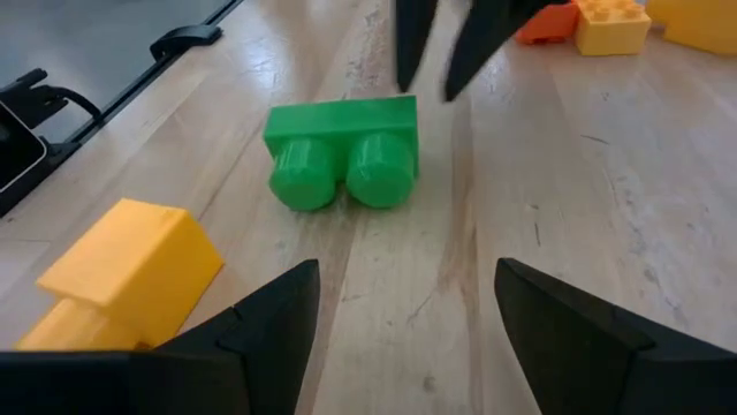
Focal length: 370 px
If you listed the objects in the order a Hebrew reader scans a line, which comes first, the green plastic brick seen at <341, 140> or the yellow brick seen at <615, 22>?
the yellow brick
From the camera's view, would pushing the green plastic brick seen at <341, 140> on its right side make it slide toward the yellow brick seen at <615, 22>?
no
Suppose the image is mirrored top-to-bottom; is the yellow brick seen at <615, 22> then positioned higher in it than the green plastic brick seen at <341, 140>?
no
